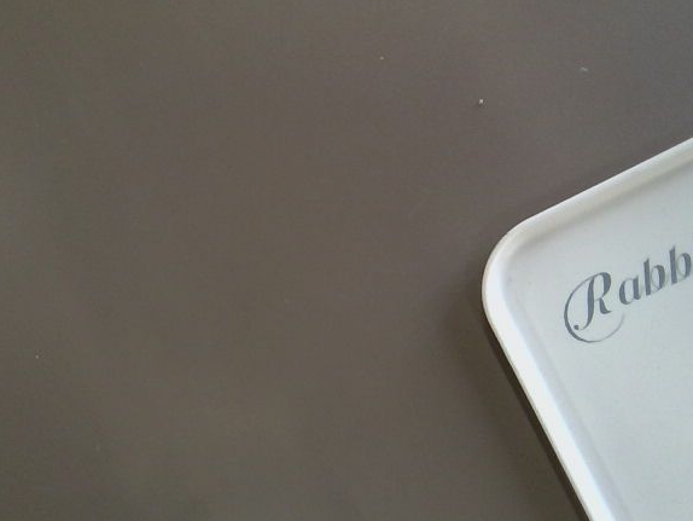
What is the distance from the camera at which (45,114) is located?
1.025 ft

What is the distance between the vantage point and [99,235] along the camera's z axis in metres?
0.31

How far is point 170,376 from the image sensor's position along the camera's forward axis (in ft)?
0.97

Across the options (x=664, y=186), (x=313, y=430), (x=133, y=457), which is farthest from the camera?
(x=133, y=457)

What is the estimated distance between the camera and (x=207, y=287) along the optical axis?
29.2cm

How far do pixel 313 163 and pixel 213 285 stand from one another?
0.08 m

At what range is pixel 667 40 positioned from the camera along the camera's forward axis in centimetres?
24.5

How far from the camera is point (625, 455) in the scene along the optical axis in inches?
9.76

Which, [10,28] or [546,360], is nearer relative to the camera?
[546,360]

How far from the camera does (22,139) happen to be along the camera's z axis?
0.32m

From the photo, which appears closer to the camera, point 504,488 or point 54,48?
point 504,488

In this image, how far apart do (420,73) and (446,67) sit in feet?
0.04

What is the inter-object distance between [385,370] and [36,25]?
271 mm

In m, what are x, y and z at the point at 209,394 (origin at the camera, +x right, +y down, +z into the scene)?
(-0.072, 0.071, 0.292)

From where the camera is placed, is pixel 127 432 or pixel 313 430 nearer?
pixel 313 430

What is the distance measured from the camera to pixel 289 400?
0.28 metres

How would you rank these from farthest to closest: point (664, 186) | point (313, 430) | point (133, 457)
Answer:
point (133, 457) > point (313, 430) > point (664, 186)

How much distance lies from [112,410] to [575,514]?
9.51 inches

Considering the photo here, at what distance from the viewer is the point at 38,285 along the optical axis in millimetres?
314

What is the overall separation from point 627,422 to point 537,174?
0.12 metres

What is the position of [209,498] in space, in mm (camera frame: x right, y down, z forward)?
(-73, 126, 292)

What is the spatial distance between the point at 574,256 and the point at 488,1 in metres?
0.12

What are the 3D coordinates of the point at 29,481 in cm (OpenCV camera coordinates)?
(-18.3, 12.7, 31.7)
